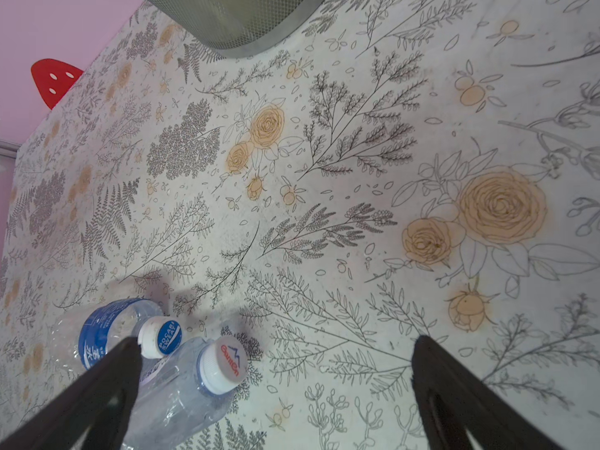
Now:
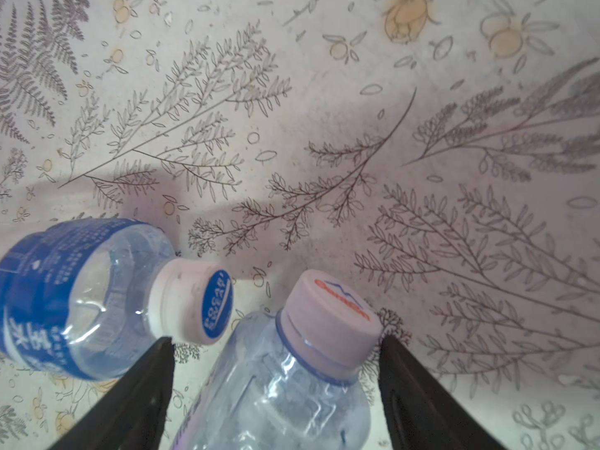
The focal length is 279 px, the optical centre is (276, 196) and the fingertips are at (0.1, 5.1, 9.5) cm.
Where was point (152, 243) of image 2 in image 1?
[148, 309]
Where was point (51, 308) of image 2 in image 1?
[100, 339]
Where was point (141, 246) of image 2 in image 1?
[142, 310]
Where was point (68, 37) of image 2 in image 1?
[128, 202]
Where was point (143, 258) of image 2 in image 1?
[142, 316]
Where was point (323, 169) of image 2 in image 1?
[227, 263]
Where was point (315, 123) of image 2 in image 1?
[223, 240]
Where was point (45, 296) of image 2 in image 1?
[99, 334]
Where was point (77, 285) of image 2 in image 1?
[112, 328]
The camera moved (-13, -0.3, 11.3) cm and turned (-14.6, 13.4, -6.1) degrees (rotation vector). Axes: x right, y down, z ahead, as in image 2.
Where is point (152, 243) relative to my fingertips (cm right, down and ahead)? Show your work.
Same point in image 1: (148, 309)
Lens distortion: small
Corrected for the turn = (148, 309) rotated by (14.6, -13.4, 6.1) degrees = (61, 224)
Disparity in x = 61 - 152 = -91 px
Pixels from centre = 61 - 276 = -215 px
Depth = (focal length * move right - pixels from centre * move ahead) / disparity = (279 * (-13) - (-215) * 11.3) / (-91) = (-3627 - (-2429.5)) / (-91) = -1197.5 / (-91) = 13.2 cm
Right of the camera ~ -5.9 cm
Down from the camera ~ 2.0 cm
Offset = (right, down, depth) - fingertips = (-5.9, 2.0, 13.2) - (0.1, 5.1, 9.5) = (-6.0, -3.1, 3.7) cm
Between the fingers? no
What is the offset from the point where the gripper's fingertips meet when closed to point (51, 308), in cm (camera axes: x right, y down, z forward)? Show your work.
Same point in image 1: (100, 339)
Lens distortion: small, but non-square pixels can throw off triangulation
Depth by eye ~ 10.0 cm
Right of the camera ~ -8.1 cm
Down from the camera ~ 3.7 cm
Offset = (right, down, depth) - fingertips = (-8.1, 3.7, 10.0) - (0.1, 5.1, 9.5) = (-8.2, -1.4, 0.5) cm
Between the fingers? no
